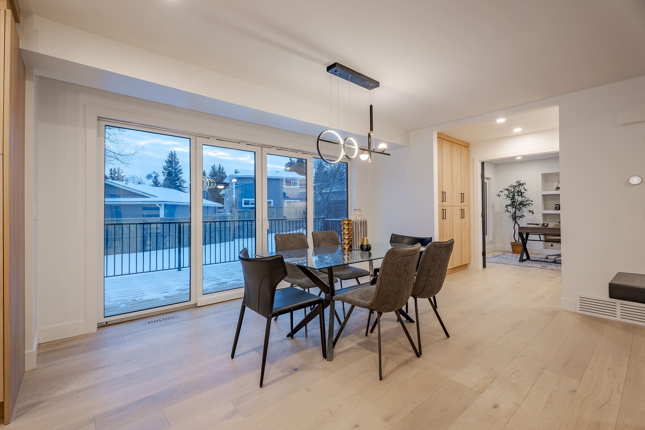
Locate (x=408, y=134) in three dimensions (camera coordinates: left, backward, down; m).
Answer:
(-1.46, -5.04, -1.38)

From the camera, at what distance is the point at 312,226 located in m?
4.89

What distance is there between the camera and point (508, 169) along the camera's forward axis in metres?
7.83

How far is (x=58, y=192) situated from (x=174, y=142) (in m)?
1.26

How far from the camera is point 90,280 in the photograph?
2.84m

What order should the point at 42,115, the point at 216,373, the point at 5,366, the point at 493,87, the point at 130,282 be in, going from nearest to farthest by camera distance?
the point at 5,366, the point at 216,373, the point at 42,115, the point at 493,87, the point at 130,282

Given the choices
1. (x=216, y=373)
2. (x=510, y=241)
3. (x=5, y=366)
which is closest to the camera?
(x=5, y=366)

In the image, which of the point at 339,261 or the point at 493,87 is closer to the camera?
the point at 339,261

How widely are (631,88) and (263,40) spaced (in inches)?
148

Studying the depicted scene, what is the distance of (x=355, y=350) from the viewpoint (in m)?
2.46

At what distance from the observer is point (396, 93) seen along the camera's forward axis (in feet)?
11.2

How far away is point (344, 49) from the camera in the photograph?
2.49 meters

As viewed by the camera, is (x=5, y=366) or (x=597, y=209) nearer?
(x=5, y=366)

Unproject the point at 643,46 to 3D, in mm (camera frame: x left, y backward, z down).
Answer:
(-2707, -2486, -1421)

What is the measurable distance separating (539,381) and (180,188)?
387cm

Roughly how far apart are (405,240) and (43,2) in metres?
3.82

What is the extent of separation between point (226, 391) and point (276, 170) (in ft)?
10.3

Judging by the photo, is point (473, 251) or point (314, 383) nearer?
point (314, 383)

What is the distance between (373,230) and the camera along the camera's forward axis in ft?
18.5

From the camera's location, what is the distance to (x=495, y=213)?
8047 millimetres

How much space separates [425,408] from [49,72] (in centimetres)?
359

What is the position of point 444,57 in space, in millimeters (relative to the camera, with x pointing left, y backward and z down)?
(-1081, -2613, -1395)

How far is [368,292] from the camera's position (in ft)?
8.16
